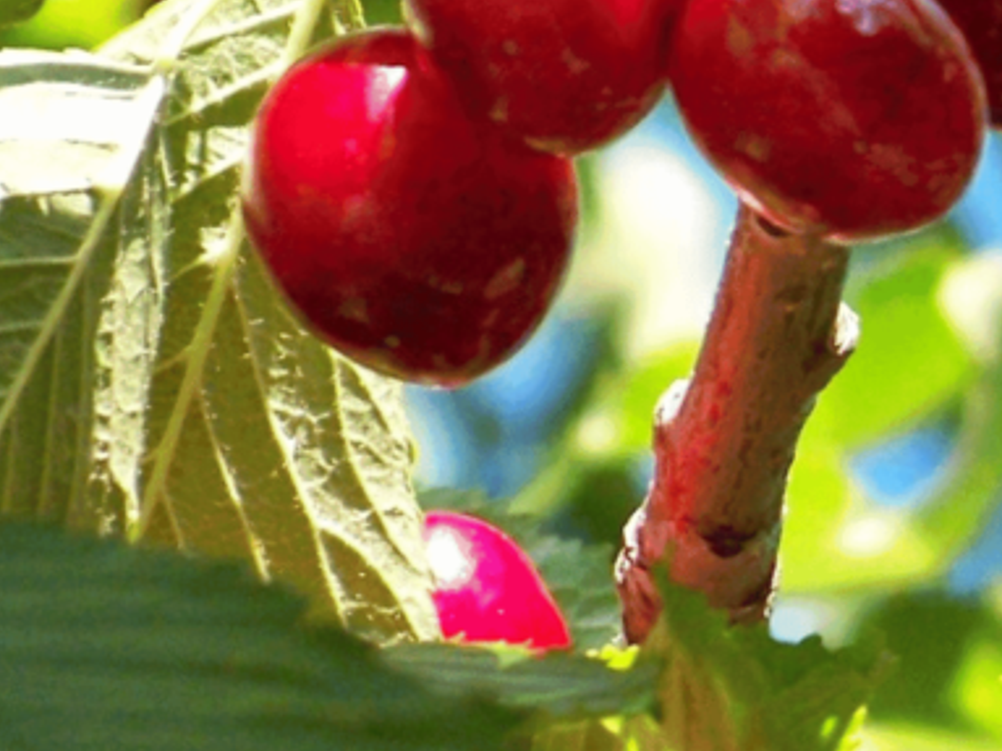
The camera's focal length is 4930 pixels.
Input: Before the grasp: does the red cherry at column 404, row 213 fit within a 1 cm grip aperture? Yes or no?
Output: No.
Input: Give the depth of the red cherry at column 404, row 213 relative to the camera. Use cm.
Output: I'd say 33.0 cm.
